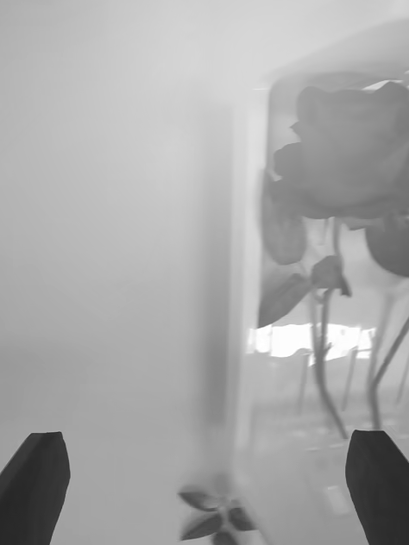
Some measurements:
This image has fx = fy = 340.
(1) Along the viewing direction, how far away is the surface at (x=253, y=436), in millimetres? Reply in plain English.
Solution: The estimated depth of the surface at (x=253, y=436) from the camera is 344 mm.
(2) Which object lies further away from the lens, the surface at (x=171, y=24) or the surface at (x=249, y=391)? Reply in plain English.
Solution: Ranking the surface at (x=171, y=24) and the surface at (x=249, y=391) by depth, the farther comes out as the surface at (x=249, y=391).
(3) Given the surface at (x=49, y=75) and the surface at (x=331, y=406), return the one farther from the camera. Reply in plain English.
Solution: Given the surface at (x=49, y=75) and the surface at (x=331, y=406), the farther one from the lens is the surface at (x=331, y=406).
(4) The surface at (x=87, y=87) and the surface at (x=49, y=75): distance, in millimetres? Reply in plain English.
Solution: A string stretched from the surface at (x=87, y=87) to the surface at (x=49, y=75) would measure 23 mm.
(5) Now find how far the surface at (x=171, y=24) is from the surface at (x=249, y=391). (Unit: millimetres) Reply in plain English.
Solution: Between the surface at (x=249, y=391) and the surface at (x=171, y=24), the distance is 288 mm.
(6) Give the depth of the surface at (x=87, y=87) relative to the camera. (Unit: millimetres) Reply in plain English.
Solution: The scene depth at the surface at (x=87, y=87) is 214 mm.
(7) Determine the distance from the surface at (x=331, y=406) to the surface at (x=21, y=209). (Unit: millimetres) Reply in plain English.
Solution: The distance separating the surface at (x=331, y=406) and the surface at (x=21, y=209) is roughly 333 mm.
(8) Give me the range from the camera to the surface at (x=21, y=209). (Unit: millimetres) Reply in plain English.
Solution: The distance from the camera to the surface at (x=21, y=209) is 234 mm.
